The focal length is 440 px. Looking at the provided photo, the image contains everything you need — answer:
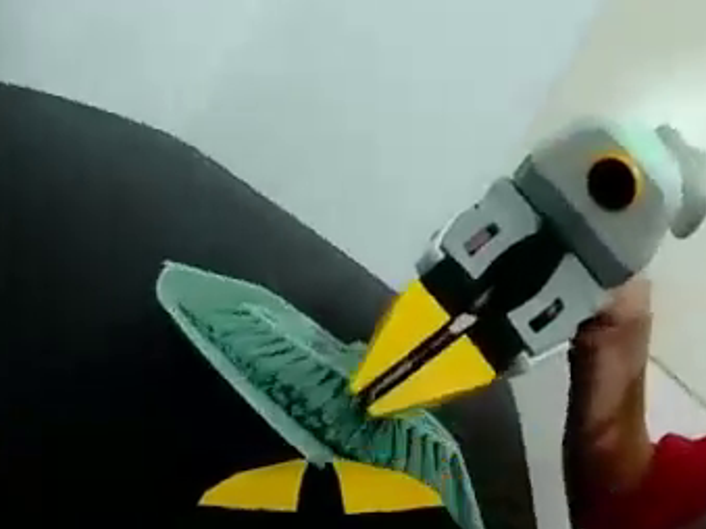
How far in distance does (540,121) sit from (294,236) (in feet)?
1.318

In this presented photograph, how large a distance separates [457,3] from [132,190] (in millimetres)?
571

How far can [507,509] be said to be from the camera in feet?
0.777

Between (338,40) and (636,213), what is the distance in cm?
62.3

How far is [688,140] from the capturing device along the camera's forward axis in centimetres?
52.7

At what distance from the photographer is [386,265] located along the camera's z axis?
2.197 feet

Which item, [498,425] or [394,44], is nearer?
[498,425]

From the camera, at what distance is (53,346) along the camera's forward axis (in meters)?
0.143

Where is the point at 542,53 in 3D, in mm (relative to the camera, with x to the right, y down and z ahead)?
(300, -325, 582)

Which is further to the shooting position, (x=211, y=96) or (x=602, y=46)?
(x=211, y=96)

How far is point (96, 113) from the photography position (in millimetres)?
539

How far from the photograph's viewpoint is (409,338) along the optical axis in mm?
166

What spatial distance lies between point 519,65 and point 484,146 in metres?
0.147

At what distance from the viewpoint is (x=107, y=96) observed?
575mm

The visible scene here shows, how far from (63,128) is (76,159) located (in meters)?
0.099

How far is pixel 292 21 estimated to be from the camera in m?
0.675

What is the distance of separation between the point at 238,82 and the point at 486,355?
69.7 cm

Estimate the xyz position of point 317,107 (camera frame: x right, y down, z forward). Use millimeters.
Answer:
(-55, -253, 676)

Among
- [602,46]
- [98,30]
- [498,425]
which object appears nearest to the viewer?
[498,425]

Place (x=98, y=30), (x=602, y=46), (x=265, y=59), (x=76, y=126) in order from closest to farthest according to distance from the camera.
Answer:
1. (x=76, y=126)
2. (x=98, y=30)
3. (x=602, y=46)
4. (x=265, y=59)

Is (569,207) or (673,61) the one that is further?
(673,61)

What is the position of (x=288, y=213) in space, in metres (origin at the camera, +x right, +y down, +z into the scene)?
(-0.104, -0.082, 0.700)

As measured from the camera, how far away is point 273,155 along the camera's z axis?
0.700m
